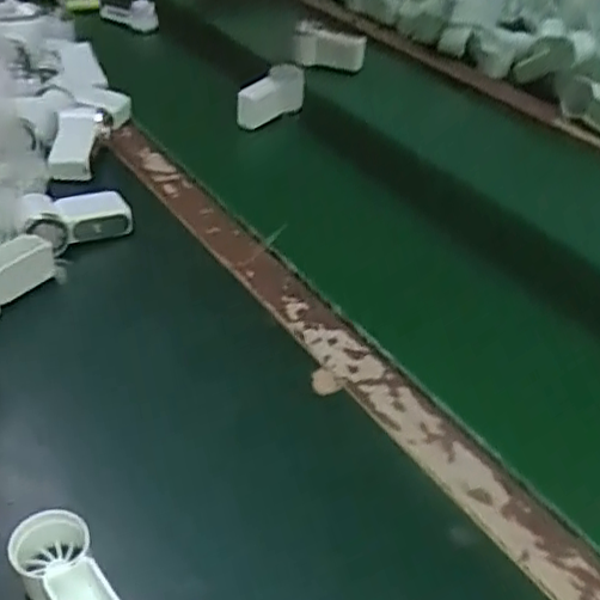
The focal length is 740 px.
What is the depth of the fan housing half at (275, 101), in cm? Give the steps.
Edge pixels: (237, 109), (305, 80)
Physical size ≈ 8.7 cm
Size in the image = √((305 − 237)² + (109 − 80)²) = 74 px
Depth = focal length × physical size / size in the image = 740 × 8.7 / 74 = 87.0 cm
